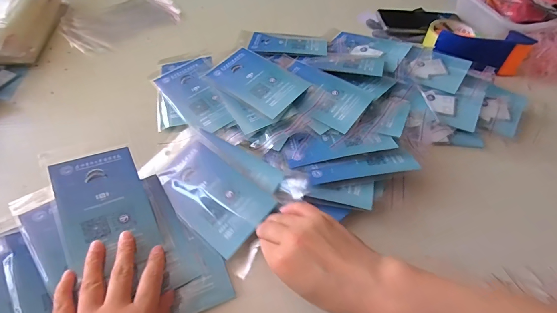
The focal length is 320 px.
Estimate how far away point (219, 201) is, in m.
0.36
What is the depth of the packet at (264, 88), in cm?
45.1
